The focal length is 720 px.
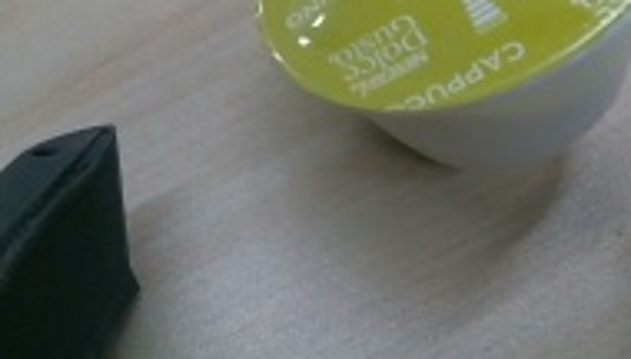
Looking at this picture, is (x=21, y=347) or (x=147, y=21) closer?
(x=21, y=347)

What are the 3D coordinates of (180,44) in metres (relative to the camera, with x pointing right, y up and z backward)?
(-0.024, 0.024, -0.127)

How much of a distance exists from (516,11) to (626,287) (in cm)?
4.9

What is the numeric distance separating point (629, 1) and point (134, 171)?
0.077 metres

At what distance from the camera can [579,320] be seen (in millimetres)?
105

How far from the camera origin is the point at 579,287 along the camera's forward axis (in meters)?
0.107

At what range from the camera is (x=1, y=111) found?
0.122 meters

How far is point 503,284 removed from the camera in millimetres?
108

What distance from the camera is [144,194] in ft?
0.378

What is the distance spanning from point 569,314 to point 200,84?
69mm

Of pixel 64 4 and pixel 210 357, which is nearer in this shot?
pixel 210 357

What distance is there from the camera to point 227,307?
0.353 ft

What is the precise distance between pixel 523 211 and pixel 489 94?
3.8 centimetres

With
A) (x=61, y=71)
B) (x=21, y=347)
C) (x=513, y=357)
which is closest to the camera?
(x=21, y=347)

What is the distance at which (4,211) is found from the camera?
0.240ft

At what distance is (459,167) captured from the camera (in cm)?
11.6

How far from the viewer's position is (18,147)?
4.68 inches

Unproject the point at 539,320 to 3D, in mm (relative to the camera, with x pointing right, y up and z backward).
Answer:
(32, -20, -106)

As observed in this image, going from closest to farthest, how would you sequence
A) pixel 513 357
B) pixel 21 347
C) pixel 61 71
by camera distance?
1. pixel 21 347
2. pixel 513 357
3. pixel 61 71

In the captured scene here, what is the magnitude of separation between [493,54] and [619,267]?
0.047 meters

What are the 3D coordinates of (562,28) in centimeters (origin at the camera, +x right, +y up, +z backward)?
(2.7, 1.7, -7.8)

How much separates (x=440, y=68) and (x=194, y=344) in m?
0.053

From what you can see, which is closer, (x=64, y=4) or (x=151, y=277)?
(x=151, y=277)
